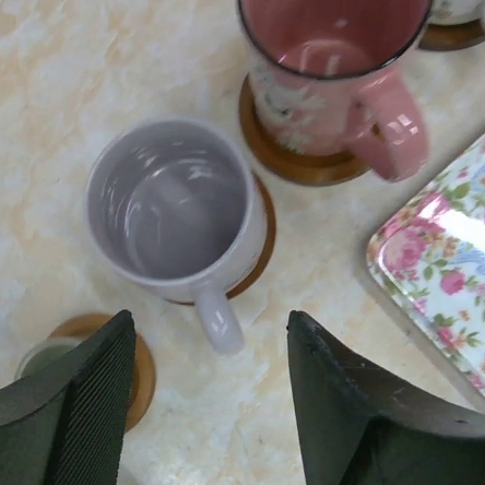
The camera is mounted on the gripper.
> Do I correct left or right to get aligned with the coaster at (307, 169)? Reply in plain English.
Relative to the gripper, the coaster at (307, 169) is on the right.
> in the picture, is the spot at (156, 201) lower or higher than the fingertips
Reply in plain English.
The spot at (156, 201) is higher in the picture.
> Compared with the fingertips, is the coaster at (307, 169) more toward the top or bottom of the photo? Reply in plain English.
The coaster at (307, 169) is closer to the top edge than the fingertips.
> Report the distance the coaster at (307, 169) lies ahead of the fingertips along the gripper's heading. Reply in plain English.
Along the gripper's pointing direction, the coaster at (307, 169) lies ahead of the fingertips by 172 mm.
